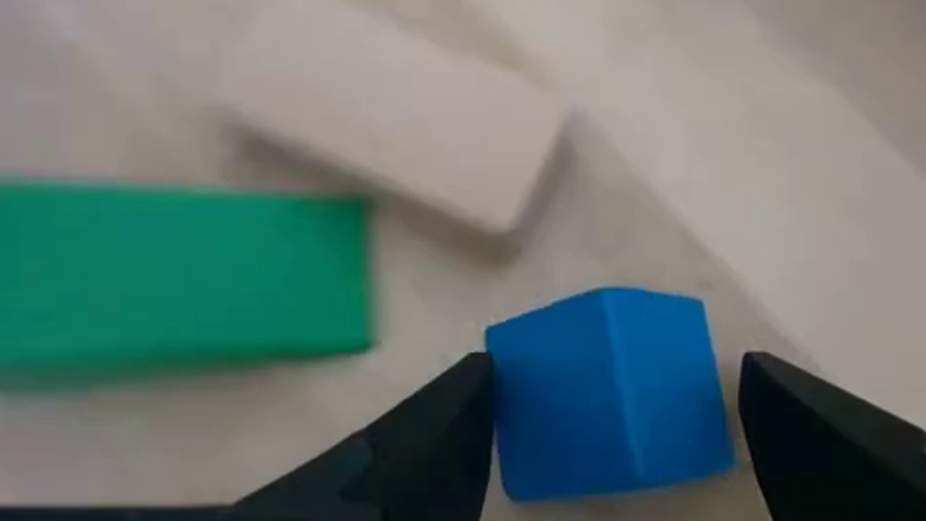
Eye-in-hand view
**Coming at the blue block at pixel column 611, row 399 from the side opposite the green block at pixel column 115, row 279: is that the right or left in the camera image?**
Right.

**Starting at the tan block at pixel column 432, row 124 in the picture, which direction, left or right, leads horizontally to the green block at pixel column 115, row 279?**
Left.

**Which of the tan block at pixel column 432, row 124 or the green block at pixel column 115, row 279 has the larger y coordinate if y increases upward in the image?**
The tan block.

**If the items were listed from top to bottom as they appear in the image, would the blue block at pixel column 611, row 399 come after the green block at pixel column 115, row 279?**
Yes.

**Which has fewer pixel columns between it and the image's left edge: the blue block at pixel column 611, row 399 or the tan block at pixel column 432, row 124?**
The tan block.

